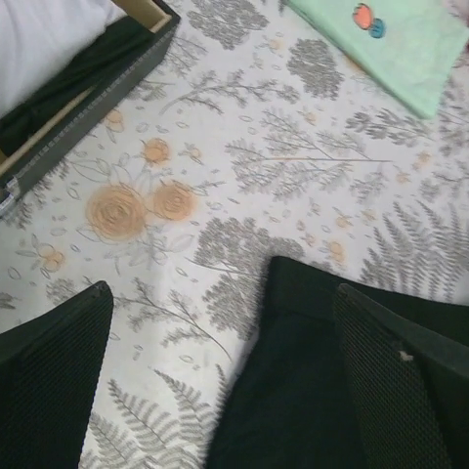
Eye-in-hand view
Q: Need the left-right offset of the black cloth located at (100,63) wrt the fingertips.
[A] right: 7.2 cm [B] left: 7.2 cm
A: B
Q: Give the straight-line distance between the flowery table cover located at (258,156) and the tool tip.
[A] 14.6 cm [B] 21.0 cm
A: B
Q: how far is the black cloth located at (100,63) in front of gripper along the direction its pointing
[A] 14.7 cm [B] 6.9 cm
A: A
